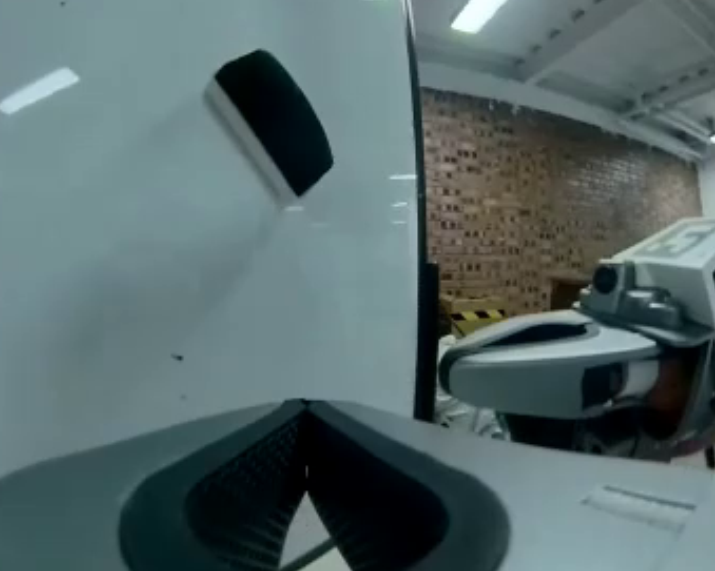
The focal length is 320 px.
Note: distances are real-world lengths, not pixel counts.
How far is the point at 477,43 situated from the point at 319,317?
2.880 meters

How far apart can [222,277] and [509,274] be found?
8.529ft

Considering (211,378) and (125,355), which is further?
(211,378)

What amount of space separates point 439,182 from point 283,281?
2254 mm

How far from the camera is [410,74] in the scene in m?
0.425

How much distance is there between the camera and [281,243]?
0.845ft

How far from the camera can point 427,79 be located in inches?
86.70

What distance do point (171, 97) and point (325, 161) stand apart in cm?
12.8

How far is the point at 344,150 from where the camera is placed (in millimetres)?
315

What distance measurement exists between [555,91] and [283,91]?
340.8 centimetres

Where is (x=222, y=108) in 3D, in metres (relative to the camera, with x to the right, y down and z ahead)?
(-0.097, -0.131, 0.199)

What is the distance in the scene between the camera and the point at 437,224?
2293mm

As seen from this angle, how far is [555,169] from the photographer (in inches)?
99.10

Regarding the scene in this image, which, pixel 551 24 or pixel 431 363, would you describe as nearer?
pixel 431 363

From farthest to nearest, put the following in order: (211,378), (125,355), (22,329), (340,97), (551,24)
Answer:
(551,24) > (340,97) > (211,378) > (125,355) > (22,329)

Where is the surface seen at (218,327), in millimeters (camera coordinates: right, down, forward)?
(-100, 32, 217)

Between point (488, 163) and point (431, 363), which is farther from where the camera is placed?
point (488, 163)

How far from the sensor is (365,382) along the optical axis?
1.162ft

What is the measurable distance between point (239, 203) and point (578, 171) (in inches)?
130.72

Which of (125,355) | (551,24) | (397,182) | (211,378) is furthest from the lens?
(551,24)

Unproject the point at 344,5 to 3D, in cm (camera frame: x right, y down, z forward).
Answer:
(-0.4, -35.0, 31.3)

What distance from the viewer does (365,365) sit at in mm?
352

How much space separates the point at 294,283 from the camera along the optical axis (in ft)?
0.884
